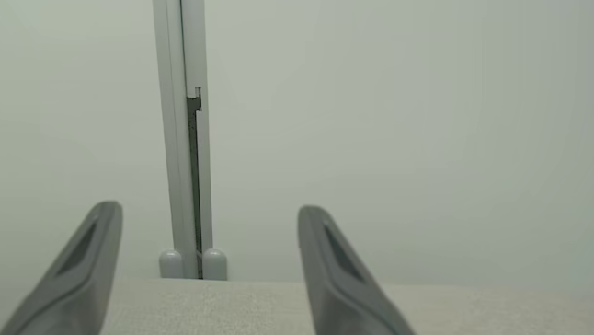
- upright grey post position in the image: column 179, row 50
